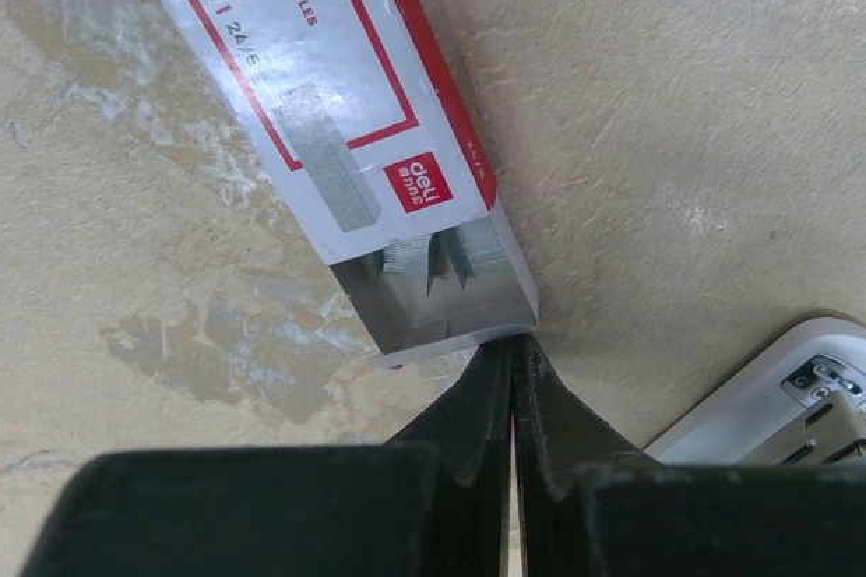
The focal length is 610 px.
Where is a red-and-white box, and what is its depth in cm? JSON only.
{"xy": [291, 2], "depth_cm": 9.5}
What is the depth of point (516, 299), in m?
0.129
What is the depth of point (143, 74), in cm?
11.9
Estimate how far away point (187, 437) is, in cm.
17.9
